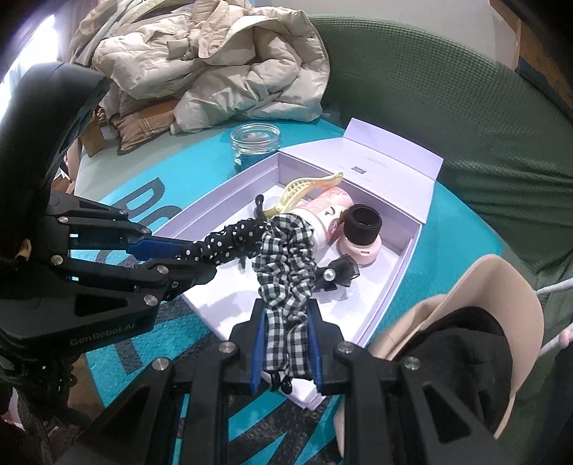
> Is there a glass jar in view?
Yes, a glass jar is in view.
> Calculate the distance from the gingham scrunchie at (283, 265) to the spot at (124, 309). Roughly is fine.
Approximately 3 inches.
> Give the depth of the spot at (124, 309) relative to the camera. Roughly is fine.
Depth: 3 inches.
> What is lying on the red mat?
The mat is teal with dark markings rather than red, and an open white box lies on it.
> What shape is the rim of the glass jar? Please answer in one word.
Round
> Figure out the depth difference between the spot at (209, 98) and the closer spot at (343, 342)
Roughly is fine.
Approximately 14 inches.
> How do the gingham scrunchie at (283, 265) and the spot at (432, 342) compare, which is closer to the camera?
The gingham scrunchie at (283, 265) is in front.
